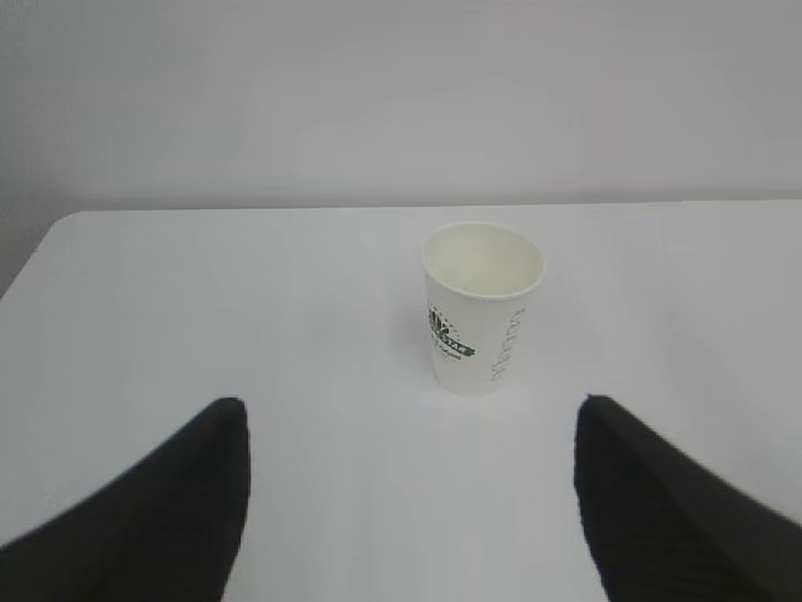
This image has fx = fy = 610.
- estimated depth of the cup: 477 mm
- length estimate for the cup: 128 mm
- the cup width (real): 70 mm
